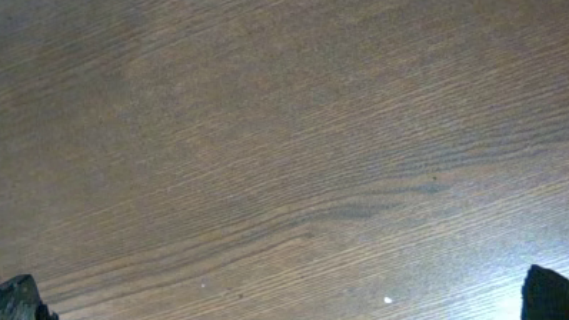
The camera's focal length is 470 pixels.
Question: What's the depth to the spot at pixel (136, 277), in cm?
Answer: Depth: 34.4 cm.

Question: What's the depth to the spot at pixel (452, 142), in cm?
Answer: Depth: 32.9 cm.

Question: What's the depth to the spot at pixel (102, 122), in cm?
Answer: Depth: 34.7 cm.

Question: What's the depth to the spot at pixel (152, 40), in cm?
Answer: Depth: 34.5 cm.

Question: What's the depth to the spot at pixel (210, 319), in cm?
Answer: Depth: 34.0 cm.

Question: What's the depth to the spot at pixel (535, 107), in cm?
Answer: Depth: 32.5 cm.

